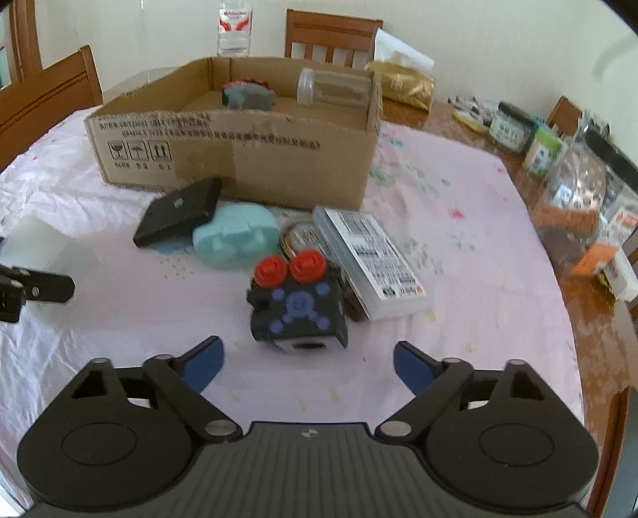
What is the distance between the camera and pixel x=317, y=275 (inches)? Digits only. 5.9
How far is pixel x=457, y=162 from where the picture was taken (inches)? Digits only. 12.8
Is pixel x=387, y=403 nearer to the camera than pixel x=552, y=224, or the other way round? pixel x=387, y=403
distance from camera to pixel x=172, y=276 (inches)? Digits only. 7.2
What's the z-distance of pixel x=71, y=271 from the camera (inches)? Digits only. 5.7
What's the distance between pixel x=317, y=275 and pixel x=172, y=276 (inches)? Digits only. 4.0
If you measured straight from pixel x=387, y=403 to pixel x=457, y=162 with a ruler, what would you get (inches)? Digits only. 12.3
